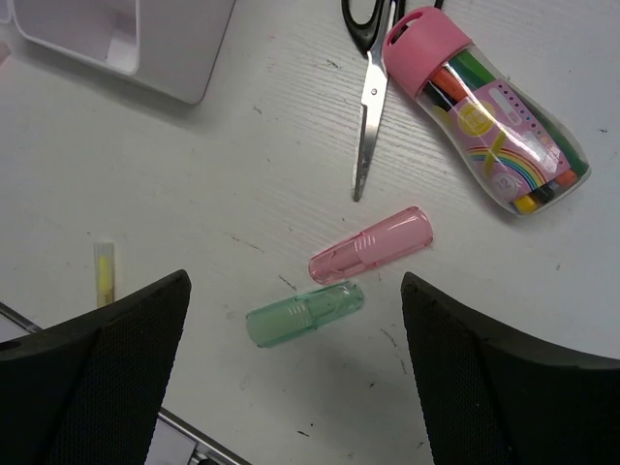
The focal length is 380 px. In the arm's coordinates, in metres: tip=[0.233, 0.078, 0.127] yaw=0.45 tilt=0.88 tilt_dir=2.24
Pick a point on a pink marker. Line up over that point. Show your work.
Pink marker: at (373, 247)
Going straight down, the gripper lands at: (342, 257)
Error right in the picture ≈ 0.021 m
Error up in the picture ≈ 0.007 m
Picture right, in the arm's axes = (cos(yaw), sin(yaw)) = (cos(0.45), sin(0.45)) = (0.900, 0.435)
Picture up, in the arm's axes = (-sin(yaw), cos(yaw)) = (-0.435, 0.900)
Move = error right × picture right + error up × picture up = 0.021 × (0.900, 0.435) + 0.007 × (-0.435, 0.900) = (0.016, 0.015) m
New position = tip + move = (0.233, 0.078) + (0.016, 0.015) = (0.249, 0.093) m
Length of the move = √(0.016² + 0.015²) = 0.022 m
Lined up before the move (within 0.02 m)? 0.022 ≥ 0.02, so no
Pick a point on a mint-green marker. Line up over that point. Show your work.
Mint-green marker: at (305, 313)
Going straight down, the gripper lands at: (342, 257)
Error right in the picture ≈ -0.025 m
Error up in the picture ≈ -0.039 m
Picture right, in the arm's axes = (cos(yaw), sin(yaw)) = (cos(0.45), sin(0.45)) = (0.900, 0.435)
Picture up, in the arm's axes = (-sin(yaw), cos(yaw)) = (-0.435, 0.900)
Move = error right × picture right + error up × picture up = -0.025 × (0.900, 0.435) + (-0.039) × (-0.435, 0.900) = (-0.006, -0.046) m
New position = tip + move = (0.233, 0.078) + (-0.006, -0.046) = (0.227, 0.032) m
Length of the move = √((-0.006)² + (-0.046)²) = 0.046 m
Lined up before the move (within 0.02 m)? 0.046 ≥ 0.02, so no
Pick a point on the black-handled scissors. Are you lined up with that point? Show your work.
Black-handled scissors: at (368, 108)
Going straight down, the gripper lands at: (342, 257)
Error right in the picture ≈ 0.016 m
Error up in the picture ≈ 0.100 m
Picture right, in the arm's axes = (cos(yaw), sin(yaw)) = (cos(0.45), sin(0.45)) = (0.900, 0.435)
Picture up, in the arm's axes = (-sin(yaw), cos(yaw)) = (-0.435, 0.900)
Move = error right × picture right + error up × picture up = 0.016 × (0.900, 0.435) + 0.100 × (-0.435, 0.900) = (-0.029, 0.097) m
New position = tip + move = (0.233, 0.078) + (-0.029, 0.097) = (0.204, 0.175) m
Length of the move = √((-0.029)² + 0.097²) = 0.101 m
Lined up (within 0.02 m)? 0.101 ≥ 0.02, so no
